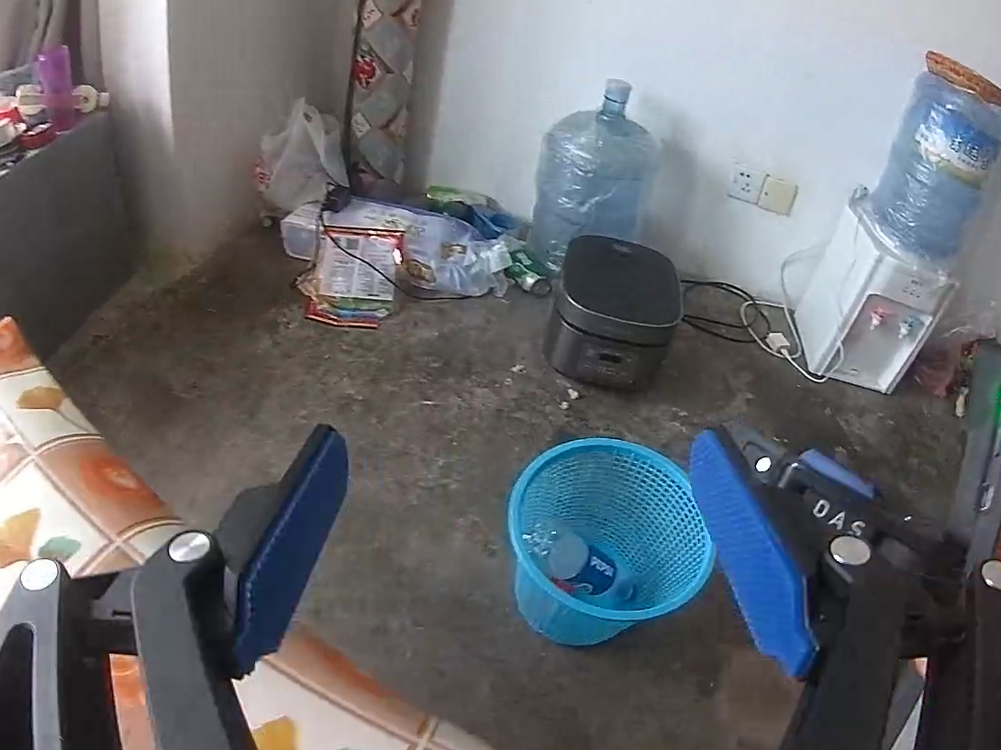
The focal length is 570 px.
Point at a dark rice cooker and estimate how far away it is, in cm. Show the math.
Pixel: (614, 325)
Edge pixels: (552, 296), (673, 333)
Apparent size = √((673 − 552)² + (333 − 296)²) = 127 px
Real size ≈ 22.9 cm
Depth = focal length × real size ÷ apparent size = 570 × 22.9 ÷ 127 = 102.8 cm
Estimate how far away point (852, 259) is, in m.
1.146
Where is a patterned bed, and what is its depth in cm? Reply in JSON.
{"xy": [54, 504], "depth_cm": 24.1}
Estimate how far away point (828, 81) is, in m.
1.109
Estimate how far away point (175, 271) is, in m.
1.165
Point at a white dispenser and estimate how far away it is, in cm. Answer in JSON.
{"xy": [880, 321], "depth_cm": 111.8}
